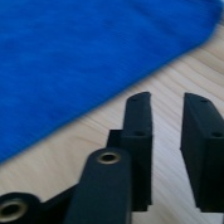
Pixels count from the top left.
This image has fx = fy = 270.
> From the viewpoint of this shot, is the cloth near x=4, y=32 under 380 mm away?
Yep.
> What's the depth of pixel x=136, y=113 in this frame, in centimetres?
8.8 cm.
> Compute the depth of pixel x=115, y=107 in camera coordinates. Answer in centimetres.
16.9 cm.
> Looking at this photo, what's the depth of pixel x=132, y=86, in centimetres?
17.8 cm.
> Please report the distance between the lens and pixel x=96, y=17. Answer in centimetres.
22.5 cm.
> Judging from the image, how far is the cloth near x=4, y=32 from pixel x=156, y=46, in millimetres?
125 mm.
